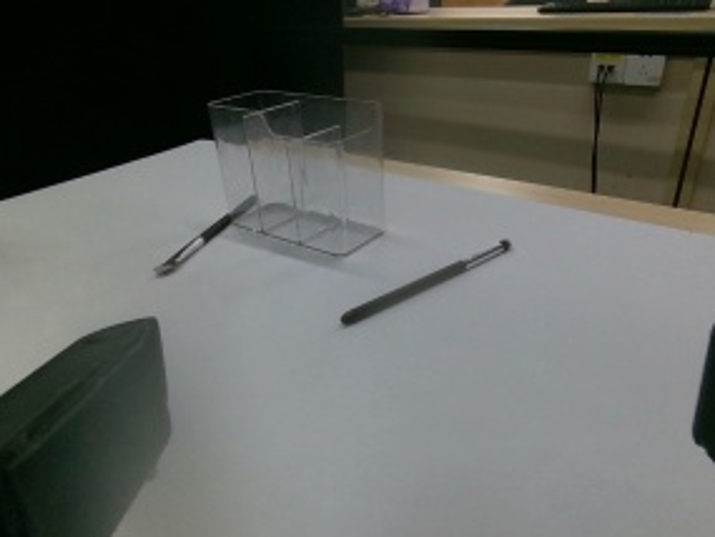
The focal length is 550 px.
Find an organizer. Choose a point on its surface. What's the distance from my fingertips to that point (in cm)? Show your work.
Where the fingertips would meet: pixel (423, 332), depth ≈ 11.2 cm
Organizer: pixel (297, 141), depth ≈ 37.2 cm
Ahead = object depth - fingertip depth = 37.2 - 11.2 = 26.0 cm
Right of the fingertips ≈ -6.5 cm
Down from the fingertips ≈ -11.4 cm
Straight-line distance = √(ahead² + right² + down²) = √(26.0² + (-6.5)² + (-11.4)²) = 29.1 cm
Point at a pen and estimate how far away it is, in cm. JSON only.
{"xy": [380, 304], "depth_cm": 33.6}
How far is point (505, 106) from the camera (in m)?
1.53
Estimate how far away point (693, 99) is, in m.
1.29
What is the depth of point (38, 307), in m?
0.36
